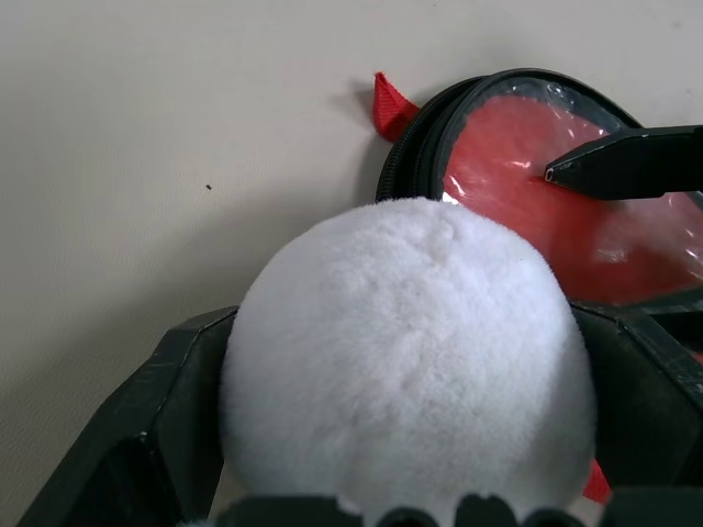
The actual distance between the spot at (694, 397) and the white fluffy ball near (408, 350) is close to 4.0 centimetres.
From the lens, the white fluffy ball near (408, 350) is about 6.8 centimetres away.
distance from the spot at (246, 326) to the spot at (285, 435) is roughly 2.1 centimetres
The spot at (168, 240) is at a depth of 12.3 centimetres.
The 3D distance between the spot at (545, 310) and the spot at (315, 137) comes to 11.0 centimetres.
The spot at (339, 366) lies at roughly 6.7 centimetres from the camera.
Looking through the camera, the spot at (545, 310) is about 7.7 centimetres away.
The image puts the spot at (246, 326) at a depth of 7.8 centimetres.
